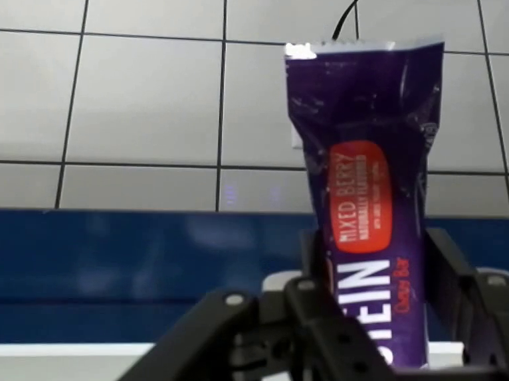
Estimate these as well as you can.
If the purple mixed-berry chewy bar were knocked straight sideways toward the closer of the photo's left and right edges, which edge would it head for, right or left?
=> Right.
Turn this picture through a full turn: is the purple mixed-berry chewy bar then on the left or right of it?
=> Right.
